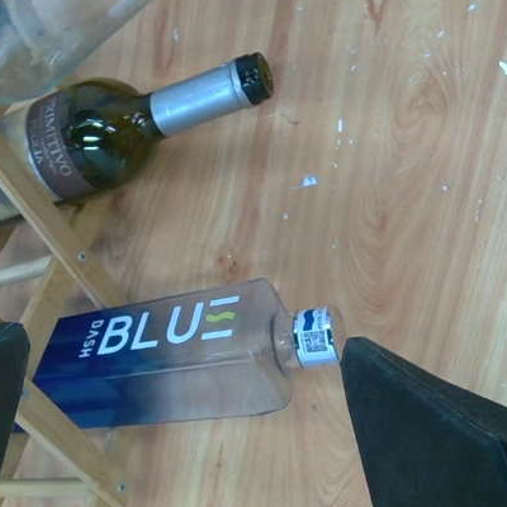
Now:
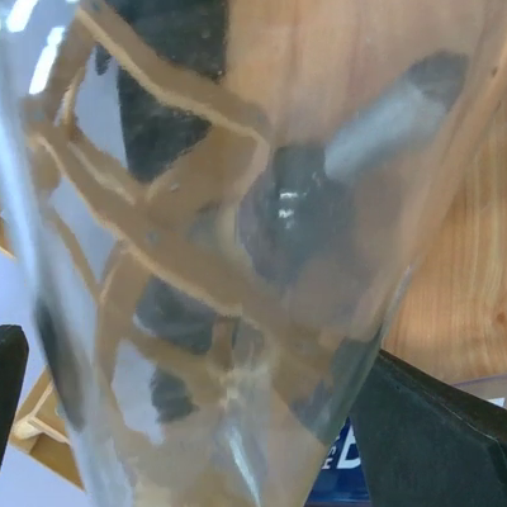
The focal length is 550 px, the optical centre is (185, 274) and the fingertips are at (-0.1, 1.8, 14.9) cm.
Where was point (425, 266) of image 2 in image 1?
[171, 217]
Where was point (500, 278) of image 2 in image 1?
[225, 230]
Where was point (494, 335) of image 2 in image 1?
[213, 272]
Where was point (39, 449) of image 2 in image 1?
out of view
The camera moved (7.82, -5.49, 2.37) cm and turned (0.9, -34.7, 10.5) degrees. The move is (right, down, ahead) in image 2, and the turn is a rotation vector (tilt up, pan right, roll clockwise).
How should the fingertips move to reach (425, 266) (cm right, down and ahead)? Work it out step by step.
Match in image 1: (171, 217)
Lens distortion: small
Corrected for the turn = (171, 217) rotated by (-0.9, 34.7, -10.5) degrees = (530, 185)
Shift in x = 530 − 425 = 105 px
Pixels from centre = 530 − 185 = 345 px
Depth = (focal length × move right − pixels from centre × move ahead) / shift = (550 × 7.82 − 345 × 2.37) / 105 = (4301 − 817.65) / 105 = 3483.35 / 105 = 33.2 cm
Right of the camera = (x − centre x) × depth / focal length = (425 − 185) × 33.2 / 550 = 14.5 cm
Down from the camera = (y − centre y) × depth / focal length = (266 − 274) × 33.2 / 550 = -0.5 cm
Offset = (right, down, depth) − fingertips = (14.5, -0.5, 33.2) − (-0.1, 1.8, 14.9) = (14.6, -2.3, 18.3) cm
Between the fingers? no
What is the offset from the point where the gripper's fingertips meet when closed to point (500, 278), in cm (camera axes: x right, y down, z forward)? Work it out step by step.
Match in image 1: (225, 230)
Lens distortion: small
Corrected for the turn = (225, 230) rotated by (-0.9, 34.7, -10.5) degrees = (613, 183)
Shift in x = 613 − 500 = 113 px
Pixels from centre = 613 − 185 = 428 px
Depth = (focal length × move right − pixels from centre × move ahead) / shift = (550 × 7.82 − 428 × 2.37) / 113 = (4301 − 1014.36) / 113 = 3286.64 / 113 = 29.1 cm
Right of the camera = (x − centre x) × depth / focal length = (500 − 185) × 29.1 / 550 = 16.7 cm
Down from the camera = (y − centre y) × depth / focal length = (278 − 274) × 29.1 / 550 = 0.2 cm
Offset = (right, down, depth) − fingertips = (16.7, 0.2, 29.1) − (-0.1, 1.8, 14.9) = (16.8, -1.6, 14.2) cm
Between the fingers? no
